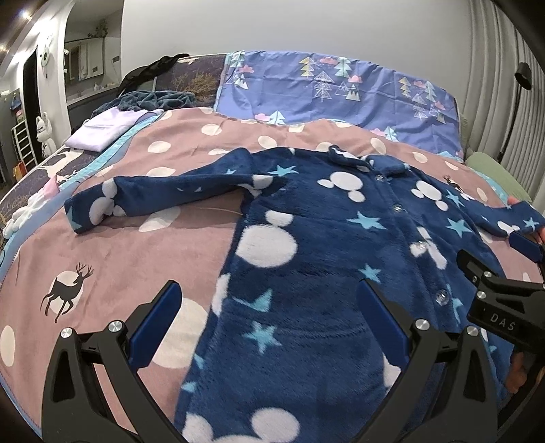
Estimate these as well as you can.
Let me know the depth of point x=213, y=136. 62.3 centimetres
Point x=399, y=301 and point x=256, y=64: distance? 121.8 centimetres
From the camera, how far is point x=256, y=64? 92.3 centimetres
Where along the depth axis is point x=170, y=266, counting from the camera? 21.4 centimetres
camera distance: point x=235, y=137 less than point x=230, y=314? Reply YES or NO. NO
